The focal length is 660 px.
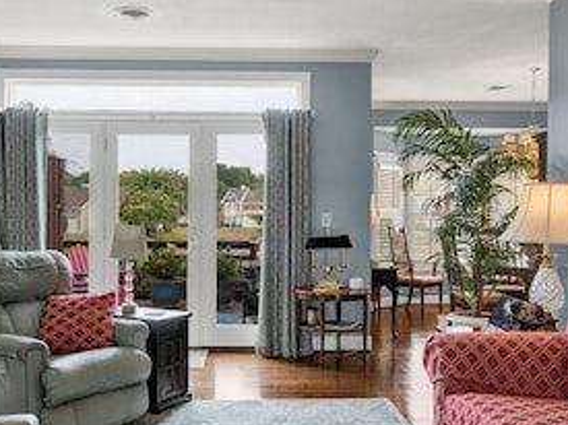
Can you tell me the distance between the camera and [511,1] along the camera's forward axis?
458 cm

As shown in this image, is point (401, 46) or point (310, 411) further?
point (401, 46)

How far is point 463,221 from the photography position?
499 cm

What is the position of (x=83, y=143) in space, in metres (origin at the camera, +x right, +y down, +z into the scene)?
(-1.81, -0.62, 5.84)

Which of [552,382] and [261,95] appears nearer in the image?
[552,382]

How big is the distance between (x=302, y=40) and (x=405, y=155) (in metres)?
1.26

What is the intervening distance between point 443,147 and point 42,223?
3369 millimetres

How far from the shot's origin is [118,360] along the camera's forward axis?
11.8ft

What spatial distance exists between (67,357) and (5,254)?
79 cm

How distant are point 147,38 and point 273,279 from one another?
227cm

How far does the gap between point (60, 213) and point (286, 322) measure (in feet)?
7.31

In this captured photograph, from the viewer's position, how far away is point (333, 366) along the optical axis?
5320mm

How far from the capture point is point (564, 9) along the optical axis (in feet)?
14.1

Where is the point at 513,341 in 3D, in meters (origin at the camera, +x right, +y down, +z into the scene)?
(0.95, 0.54, 2.80)

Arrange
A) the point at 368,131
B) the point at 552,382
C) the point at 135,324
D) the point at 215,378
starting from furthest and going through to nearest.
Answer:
the point at 368,131, the point at 215,378, the point at 135,324, the point at 552,382

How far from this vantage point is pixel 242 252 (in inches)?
234

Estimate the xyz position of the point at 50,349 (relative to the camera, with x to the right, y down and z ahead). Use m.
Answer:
(-1.34, 0.78, 3.68)

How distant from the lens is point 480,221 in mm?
4898

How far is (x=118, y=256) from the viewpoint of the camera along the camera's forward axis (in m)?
4.29

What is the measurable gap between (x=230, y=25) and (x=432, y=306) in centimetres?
518

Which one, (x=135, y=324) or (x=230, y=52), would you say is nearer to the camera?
(x=135, y=324)

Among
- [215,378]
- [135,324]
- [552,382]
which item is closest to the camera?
[552,382]

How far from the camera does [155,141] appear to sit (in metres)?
5.86
